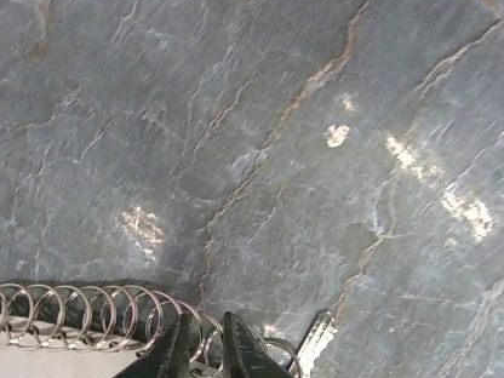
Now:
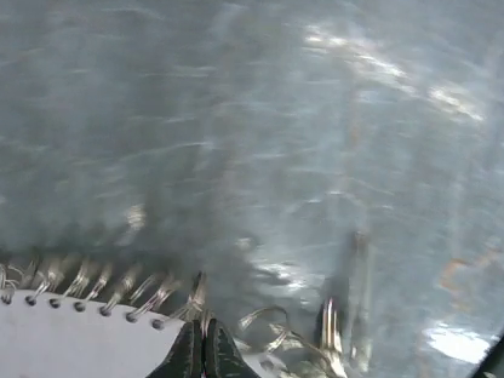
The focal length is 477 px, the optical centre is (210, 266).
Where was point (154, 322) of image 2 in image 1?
out of view
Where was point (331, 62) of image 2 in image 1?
[342, 237]
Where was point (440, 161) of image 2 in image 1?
[423, 366]
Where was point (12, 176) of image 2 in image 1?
out of view
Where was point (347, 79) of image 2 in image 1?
[353, 258]
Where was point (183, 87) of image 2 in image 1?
[179, 212]
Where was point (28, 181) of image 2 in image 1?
out of view
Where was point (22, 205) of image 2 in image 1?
out of view
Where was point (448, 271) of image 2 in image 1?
out of view
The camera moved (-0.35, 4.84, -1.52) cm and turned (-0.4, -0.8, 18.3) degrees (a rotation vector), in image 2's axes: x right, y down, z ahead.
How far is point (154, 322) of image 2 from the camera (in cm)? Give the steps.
Same point in image 1: out of view, so can't triangulate
Depth by eye ≈ 19.7 cm
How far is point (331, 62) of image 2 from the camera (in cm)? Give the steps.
Same point in image 1: (342, 237)
Lens distortion: small
Without the rotation = (342, 237) rotated by (0.4, 0.8, -18.3) degrees = (333, 192)
Disparity in y = 192 - 62 = 130 px
Pixels from centre = 192 - 266 = -74 px
Depth = (focal length * move down - pixels from centre * move ahead) / disparity = (477 * 4.84 - (-74) * (-1.52)) / 130 = (2308.68 - 112.48) / 130 = 2196.2 / 130 = 16.9 cm
